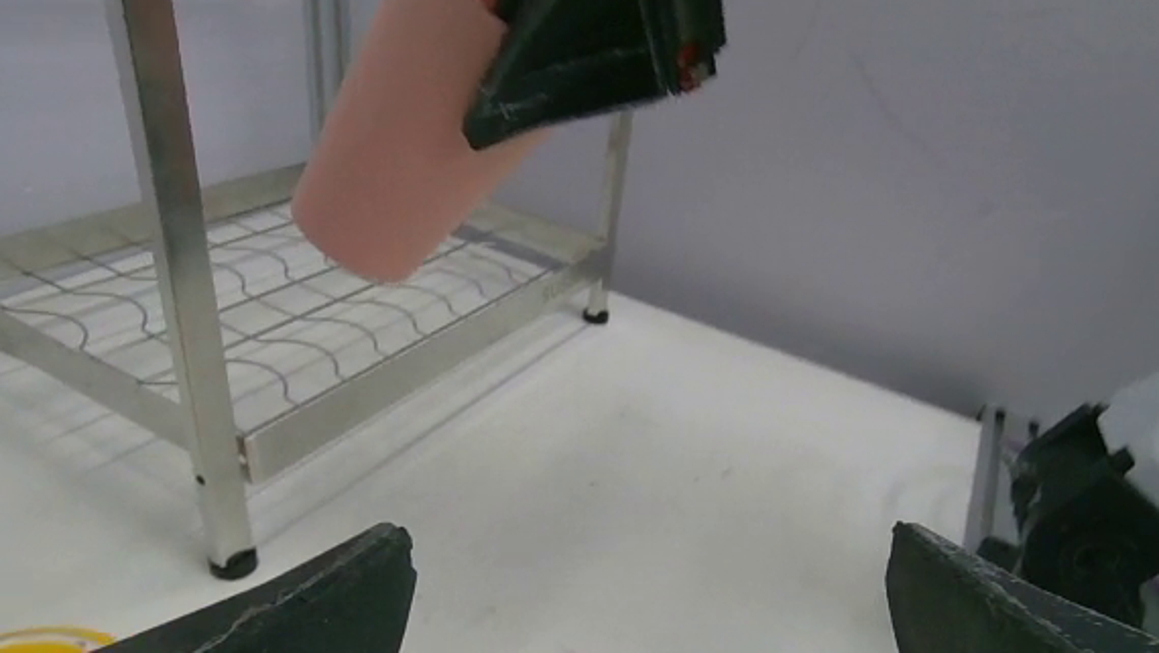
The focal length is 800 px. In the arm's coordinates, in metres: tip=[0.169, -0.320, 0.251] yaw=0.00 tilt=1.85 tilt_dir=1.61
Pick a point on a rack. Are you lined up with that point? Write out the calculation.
Rack: pixel (188, 306)
Spot straight below the gripper: below the picture
Error right in the picture: about -0.191 m
Error up in the picture: about 0.196 m
Picture right, in the arm's axes = (cos(yaw), sin(yaw)) = (cos(0.00), sin(0.00)) = (1.000, 0.000)
Picture up, in the arm's axes = (-sin(yaw), cos(yaw)) = (0.000, 1.000)
Move = error right * picture right + error up * picture up = -0.191 * (1.000, 0.000) + 0.196 * (0.000, 1.000) = (-0.191, 0.196) m
Goal = tip + move = (0.169, -0.320) + (-0.191, 0.196) = (-0.022, -0.124) m
Distance to move = sqrt((-0.191)^2 + 0.196^2) = 0.274 m
Lined up (within 0.02 m)? 0.274 >= 0.02, so no
